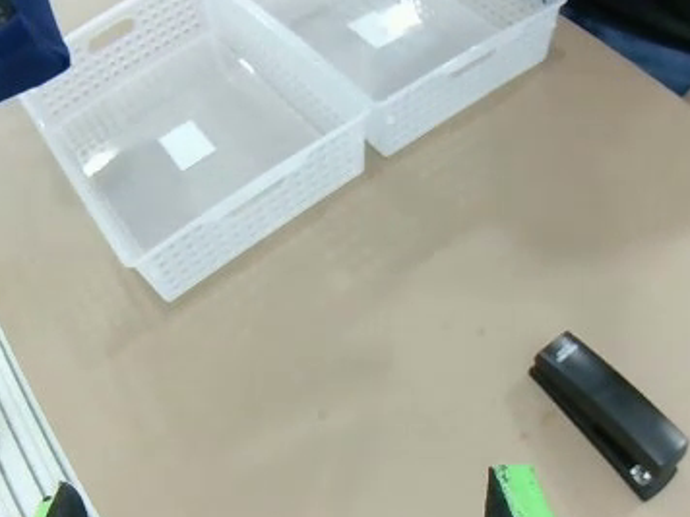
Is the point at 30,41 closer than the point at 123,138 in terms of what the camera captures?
Yes

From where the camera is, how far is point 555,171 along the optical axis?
0.553 metres

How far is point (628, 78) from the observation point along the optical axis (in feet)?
1.976

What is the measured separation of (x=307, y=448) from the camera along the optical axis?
453 mm

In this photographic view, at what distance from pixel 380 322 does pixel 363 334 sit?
0.015m

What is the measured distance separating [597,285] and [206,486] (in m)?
0.314

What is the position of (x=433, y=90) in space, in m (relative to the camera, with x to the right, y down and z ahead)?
(0.069, -0.134, 0.541)

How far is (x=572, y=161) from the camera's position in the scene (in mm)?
557

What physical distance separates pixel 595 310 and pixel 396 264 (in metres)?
0.151

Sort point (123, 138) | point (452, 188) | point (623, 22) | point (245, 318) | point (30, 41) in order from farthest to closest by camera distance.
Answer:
point (623, 22), point (123, 138), point (452, 188), point (245, 318), point (30, 41)

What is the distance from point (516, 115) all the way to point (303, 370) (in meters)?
0.290

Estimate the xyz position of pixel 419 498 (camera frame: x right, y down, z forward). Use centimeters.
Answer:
(4.8, 15.3, 42.7)

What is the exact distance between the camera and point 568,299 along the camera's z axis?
1.608 feet

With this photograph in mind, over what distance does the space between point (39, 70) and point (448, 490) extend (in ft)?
1.321

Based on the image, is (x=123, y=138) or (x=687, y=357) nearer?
(x=687, y=357)

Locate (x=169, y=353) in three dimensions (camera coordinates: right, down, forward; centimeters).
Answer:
(-13.0, 6.9, 50.4)

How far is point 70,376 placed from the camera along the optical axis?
1.653 feet

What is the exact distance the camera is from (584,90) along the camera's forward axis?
599 millimetres

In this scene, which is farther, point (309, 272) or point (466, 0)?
point (466, 0)

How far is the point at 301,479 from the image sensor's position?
442 mm

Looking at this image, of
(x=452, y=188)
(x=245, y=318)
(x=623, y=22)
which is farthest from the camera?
(x=623, y=22)

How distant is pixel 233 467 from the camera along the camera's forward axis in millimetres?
452

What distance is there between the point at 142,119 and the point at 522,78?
0.353m
